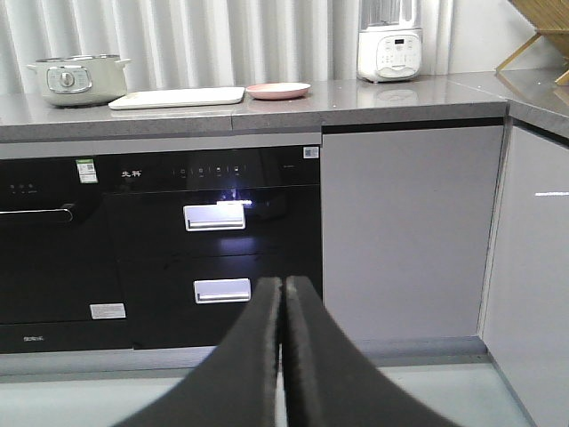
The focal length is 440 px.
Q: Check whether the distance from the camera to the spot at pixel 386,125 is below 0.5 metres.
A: no
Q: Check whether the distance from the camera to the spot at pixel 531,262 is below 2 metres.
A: yes
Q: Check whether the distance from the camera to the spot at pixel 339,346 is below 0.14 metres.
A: yes
